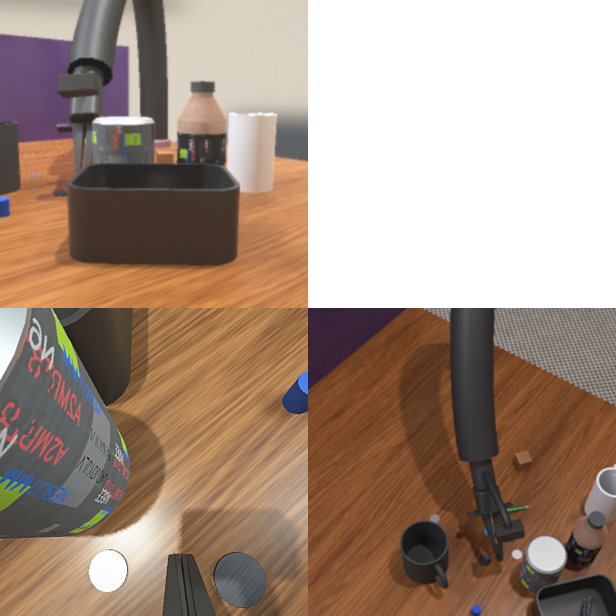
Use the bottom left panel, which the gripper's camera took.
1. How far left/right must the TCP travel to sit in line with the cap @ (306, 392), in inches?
Right: 2.6 in
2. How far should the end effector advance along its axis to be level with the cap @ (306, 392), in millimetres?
About 40 mm
